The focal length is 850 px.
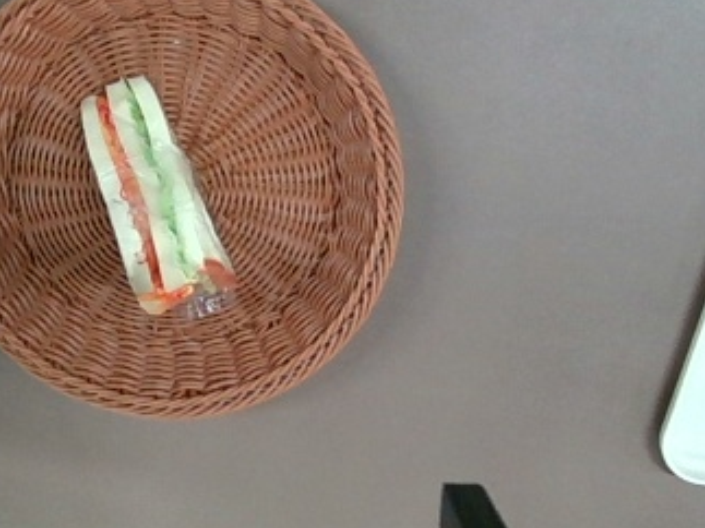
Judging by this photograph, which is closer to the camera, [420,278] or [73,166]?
[73,166]

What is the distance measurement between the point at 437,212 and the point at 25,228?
27.8 cm

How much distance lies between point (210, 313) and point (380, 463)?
0.570ft

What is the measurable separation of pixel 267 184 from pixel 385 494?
0.250m

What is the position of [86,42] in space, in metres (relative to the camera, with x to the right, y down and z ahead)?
(-0.169, -0.141, 0.518)

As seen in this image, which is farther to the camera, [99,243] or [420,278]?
[420,278]

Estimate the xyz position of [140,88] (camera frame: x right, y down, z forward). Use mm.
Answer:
(-131, -109, 510)

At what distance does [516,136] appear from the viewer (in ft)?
1.867

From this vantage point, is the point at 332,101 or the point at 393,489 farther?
the point at 393,489

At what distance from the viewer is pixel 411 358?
0.608 metres

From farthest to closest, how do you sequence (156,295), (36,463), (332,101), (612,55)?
(36,463) > (612,55) > (332,101) > (156,295)

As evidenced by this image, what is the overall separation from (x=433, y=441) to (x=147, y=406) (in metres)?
0.210

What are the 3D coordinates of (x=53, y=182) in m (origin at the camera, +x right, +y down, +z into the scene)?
(-0.198, -0.054, 0.541)

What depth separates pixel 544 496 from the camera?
64.5cm

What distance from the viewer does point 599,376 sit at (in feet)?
2.036

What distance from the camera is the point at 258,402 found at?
0.552 meters

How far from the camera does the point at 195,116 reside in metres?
0.535

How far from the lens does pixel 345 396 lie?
613 millimetres

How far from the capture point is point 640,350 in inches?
24.28

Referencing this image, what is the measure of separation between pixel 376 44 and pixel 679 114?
0.667 ft

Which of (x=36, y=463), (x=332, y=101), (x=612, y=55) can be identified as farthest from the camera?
(x=36, y=463)

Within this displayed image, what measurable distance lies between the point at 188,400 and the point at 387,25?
0.902 ft

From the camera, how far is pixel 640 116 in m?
0.571
